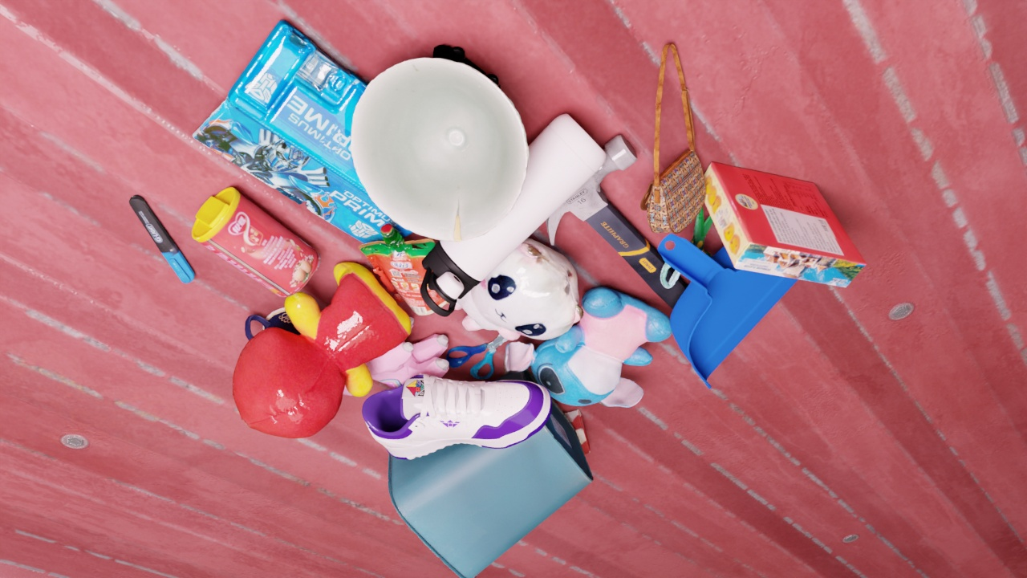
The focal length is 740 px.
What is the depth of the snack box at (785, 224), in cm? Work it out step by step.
Edge pixels: (708, 167), (863, 266)
Actual size: about 20.3 cm
Apparent size = sqrt((863 - 708)^2 + (266 - 167)^2) = 184 px
Distance from the camera = focal length * actual size / apparent size = 740 * 20.3 / 184 = 81.6 cm
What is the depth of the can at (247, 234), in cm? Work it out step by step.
Edge pixels: (201, 205), (309, 280)
Actual size: about 14.3 cm
Apparent size = sqrt((309 - 201)^2 + (280 - 205)^2) = 131 px
Distance from the camera = focal length * actual size / apparent size = 740 * 14.3 / 131 = 80.8 cm
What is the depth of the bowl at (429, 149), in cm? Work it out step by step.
Edge pixels: (442, 57), (442, 241)
Actual size: about 17.5 cm
Apparent size = 241 - 57 = 184 px
Distance from the camera = focal length * actual size / apparent size = 740 * 17.5 / 184 = 70.4 cm
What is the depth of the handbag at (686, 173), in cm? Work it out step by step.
Edge pixels: (676, 47), (653, 232)
Actual size: about 19.3 cm
Apparent size = sqrt((676 - 653)^2 + (232 - 47)^2) = 186 px
Distance from the camera = focal length * actual size / apparent size = 740 * 19.3 / 186 = 76.8 cm
